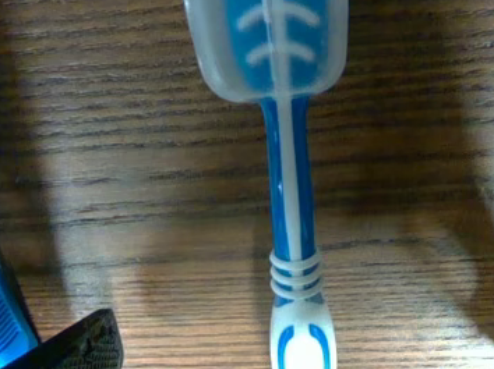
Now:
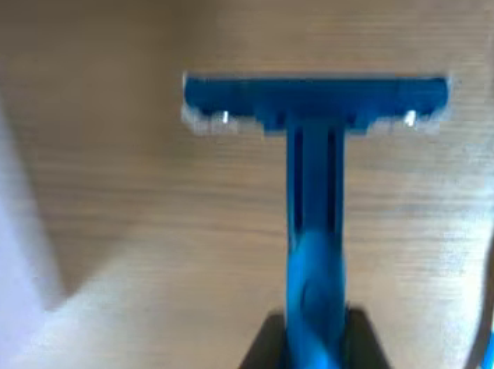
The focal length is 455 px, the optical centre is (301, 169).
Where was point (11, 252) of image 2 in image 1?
out of view
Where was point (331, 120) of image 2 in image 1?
moved
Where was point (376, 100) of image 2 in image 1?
moved
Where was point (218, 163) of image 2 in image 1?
out of view
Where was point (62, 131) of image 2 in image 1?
out of view
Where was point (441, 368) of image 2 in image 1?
out of view
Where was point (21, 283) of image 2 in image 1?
out of view
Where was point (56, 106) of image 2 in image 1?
out of view
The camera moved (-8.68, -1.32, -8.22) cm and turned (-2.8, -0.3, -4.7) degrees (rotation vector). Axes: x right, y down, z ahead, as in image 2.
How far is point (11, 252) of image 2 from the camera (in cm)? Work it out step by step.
In image 1: out of view, so can't triangulate
Depth by eye ≈ 18.7 cm
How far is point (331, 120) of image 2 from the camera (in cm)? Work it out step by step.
In image 1: it moved, so can't triangulate
Depth by eye ≈ 7.6 cm
